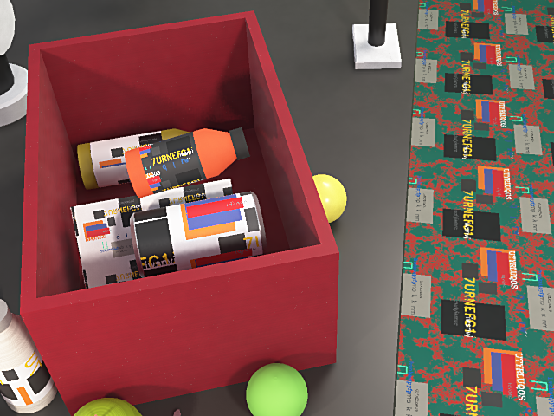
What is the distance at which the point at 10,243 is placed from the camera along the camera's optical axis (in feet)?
2.848

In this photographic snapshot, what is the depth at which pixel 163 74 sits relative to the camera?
0.897m

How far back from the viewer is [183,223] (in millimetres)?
691

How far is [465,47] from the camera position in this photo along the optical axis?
8.206 feet

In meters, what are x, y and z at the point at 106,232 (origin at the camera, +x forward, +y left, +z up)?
(0.744, 0.169, -0.025)

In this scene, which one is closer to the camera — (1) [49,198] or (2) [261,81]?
(1) [49,198]

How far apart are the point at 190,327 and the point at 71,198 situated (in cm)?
29.9

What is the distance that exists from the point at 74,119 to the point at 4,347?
0.353 metres

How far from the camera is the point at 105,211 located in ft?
2.441

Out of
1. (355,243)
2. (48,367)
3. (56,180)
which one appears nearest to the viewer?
(48,367)

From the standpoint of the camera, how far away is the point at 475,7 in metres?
2.664

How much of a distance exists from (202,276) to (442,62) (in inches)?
79.07

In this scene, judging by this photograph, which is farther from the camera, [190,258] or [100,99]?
[100,99]

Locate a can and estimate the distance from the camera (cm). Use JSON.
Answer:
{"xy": [197, 234], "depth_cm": 68.8}

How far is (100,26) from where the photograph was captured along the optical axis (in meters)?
1.175

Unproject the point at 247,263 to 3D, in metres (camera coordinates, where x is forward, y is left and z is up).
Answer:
(0.614, 0.025, -0.045)

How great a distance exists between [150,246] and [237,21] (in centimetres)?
31.9

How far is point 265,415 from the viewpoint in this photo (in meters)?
0.666
